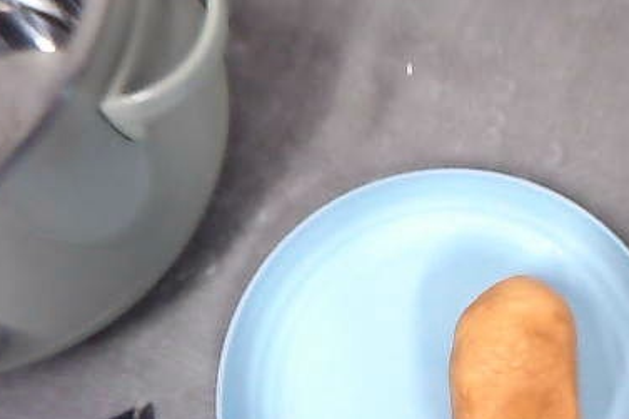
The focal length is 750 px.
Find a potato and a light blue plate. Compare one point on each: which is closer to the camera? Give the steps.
Potato: at (514, 404), depth ≈ 28.4 cm
Light blue plate: at (332, 388), depth ≈ 34.9 cm
Comparison: 28.4 < 34.9
Answer: potato
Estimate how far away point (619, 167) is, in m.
0.374
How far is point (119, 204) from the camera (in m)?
0.304
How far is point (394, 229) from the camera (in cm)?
36.5
